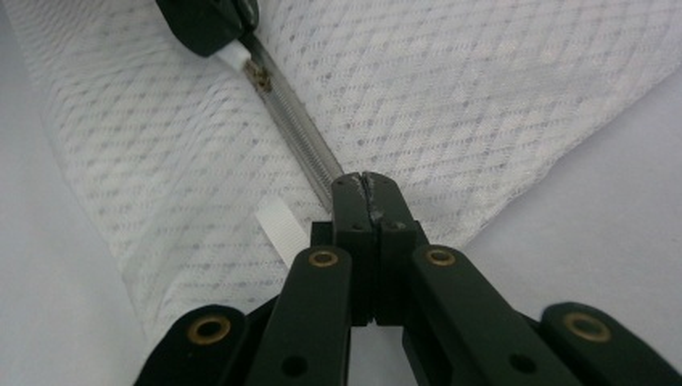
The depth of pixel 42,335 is 11.5 centimeters.
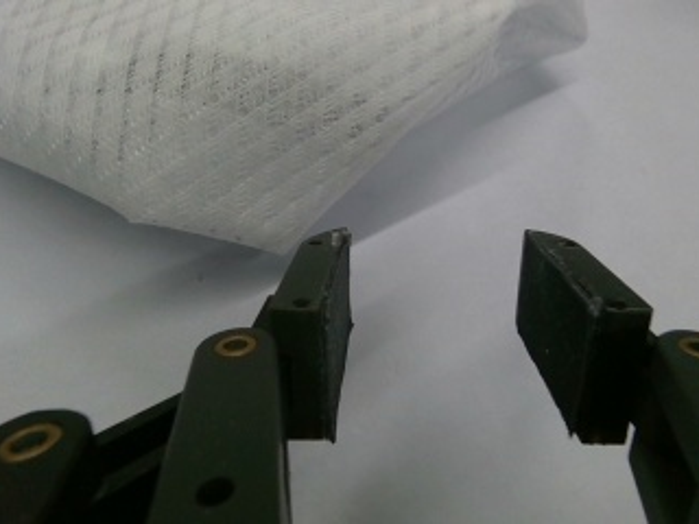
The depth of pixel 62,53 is 11.5 centimeters.
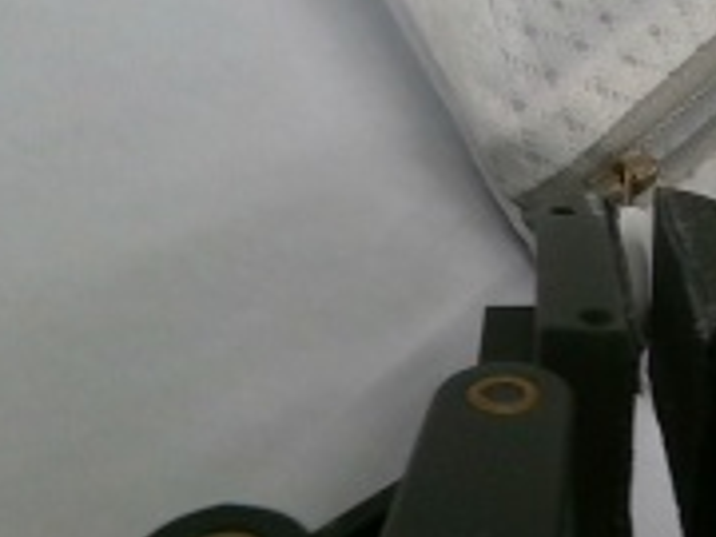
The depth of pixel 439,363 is 12.9 centimeters.
